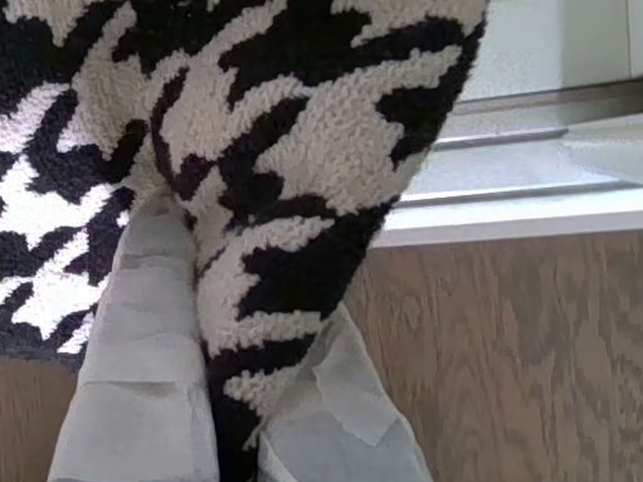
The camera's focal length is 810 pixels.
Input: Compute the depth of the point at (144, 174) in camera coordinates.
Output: 14.0 cm
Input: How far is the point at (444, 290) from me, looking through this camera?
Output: 72.7 cm
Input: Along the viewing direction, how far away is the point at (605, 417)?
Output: 72.4 cm
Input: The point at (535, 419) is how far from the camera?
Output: 72.7 cm
